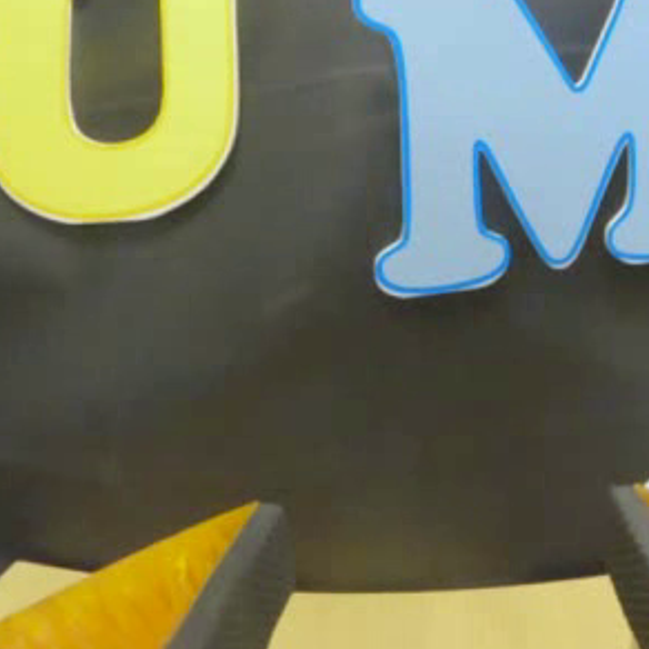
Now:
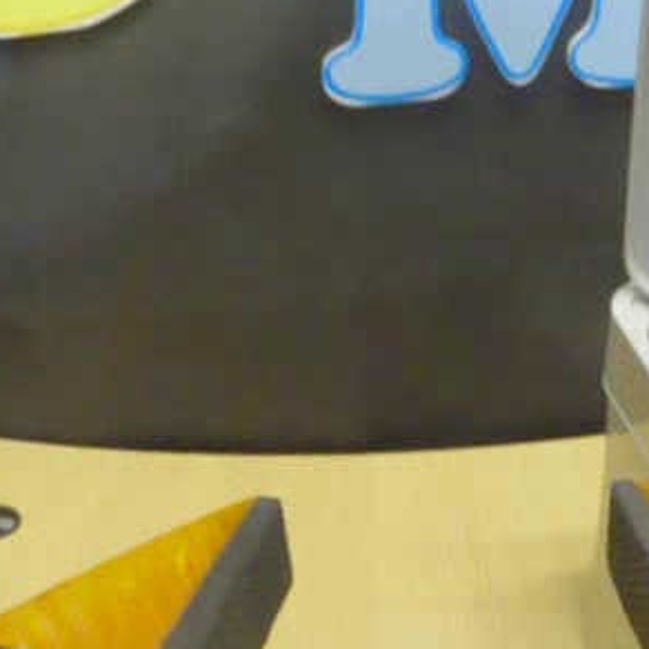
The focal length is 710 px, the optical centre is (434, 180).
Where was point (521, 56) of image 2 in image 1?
[561, 242]
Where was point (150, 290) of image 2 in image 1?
[220, 453]
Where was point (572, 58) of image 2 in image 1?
[609, 240]
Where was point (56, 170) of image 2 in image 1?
[128, 344]
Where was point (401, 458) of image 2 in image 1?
[457, 598]
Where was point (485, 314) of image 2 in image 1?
[534, 471]
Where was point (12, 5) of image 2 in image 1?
[78, 194]
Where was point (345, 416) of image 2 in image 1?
[404, 562]
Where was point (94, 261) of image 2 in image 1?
[167, 426]
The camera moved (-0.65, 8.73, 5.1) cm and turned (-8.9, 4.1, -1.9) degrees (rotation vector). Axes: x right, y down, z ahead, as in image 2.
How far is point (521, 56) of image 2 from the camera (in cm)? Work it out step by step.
Match in image 1: (561, 242)
Lens distortion: too large to triangulate
Depth by eye: about 62.7 cm
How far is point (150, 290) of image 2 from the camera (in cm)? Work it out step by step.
Match in image 1: (220, 453)
Lens distortion: too large to triangulate
Depth by eye: about 62.8 cm
